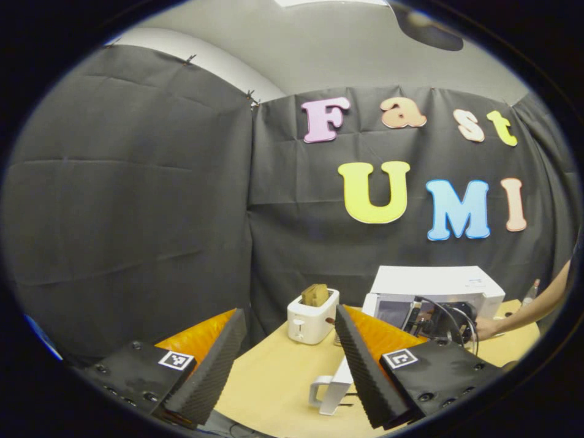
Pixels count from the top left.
the microwave at pixel column 437, row 286 vs the spot at pixel column 269, row 223 nearer camera ... The microwave at pixel column 437, row 286.
the microwave at pixel column 437, row 286 → the spot at pixel column 433, row 211 length ... 48.2 centimetres.
estimated depth of the spot at pixel column 272, row 227 ... 102.1 centimetres.
the spot at pixel column 433, row 211 vs the spot at pixel column 141, row 192 farther ... The spot at pixel column 433, row 211.
the spot at pixel column 208, row 163 / the spot at pixel column 272, row 227 distance ... 48.9 centimetres.
